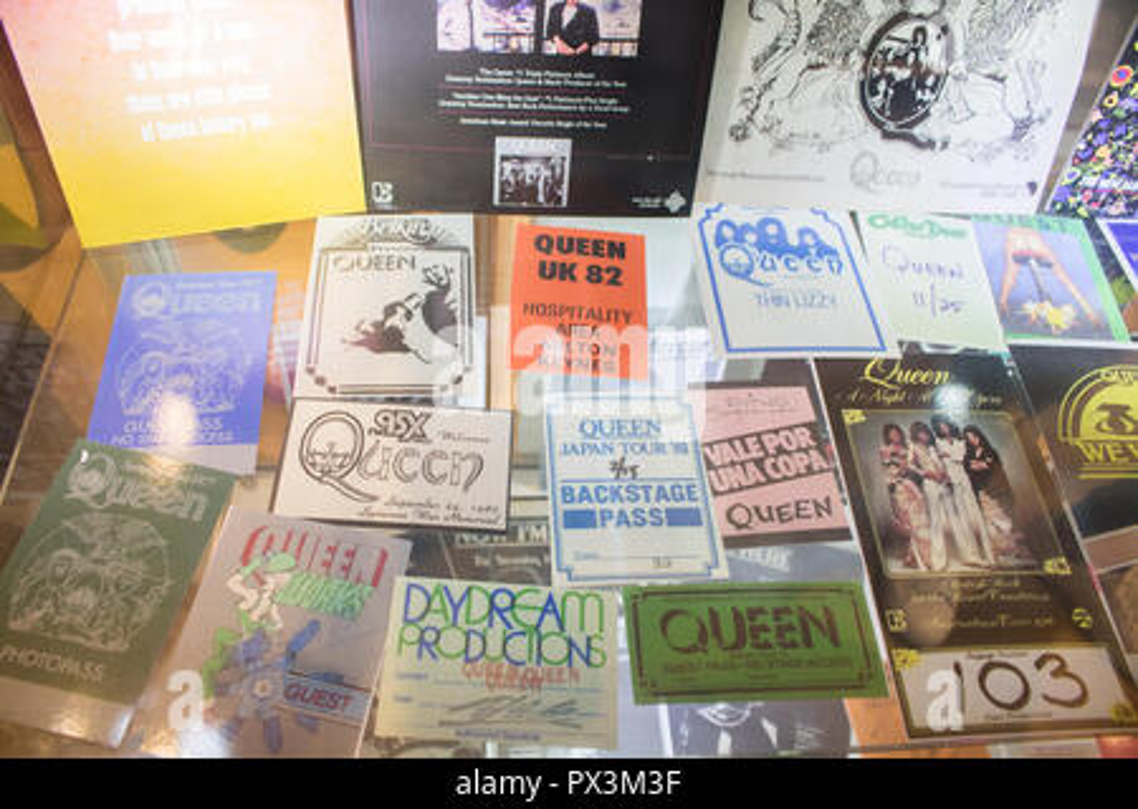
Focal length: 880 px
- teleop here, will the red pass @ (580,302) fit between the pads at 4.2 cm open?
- no
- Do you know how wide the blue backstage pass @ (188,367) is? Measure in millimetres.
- 82 mm
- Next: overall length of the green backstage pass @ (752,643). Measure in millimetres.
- 110 mm
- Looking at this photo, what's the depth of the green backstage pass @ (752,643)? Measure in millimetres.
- 388 mm
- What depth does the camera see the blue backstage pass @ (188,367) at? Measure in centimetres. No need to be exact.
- 45 cm
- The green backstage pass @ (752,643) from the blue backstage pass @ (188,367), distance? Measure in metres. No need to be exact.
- 0.31 m
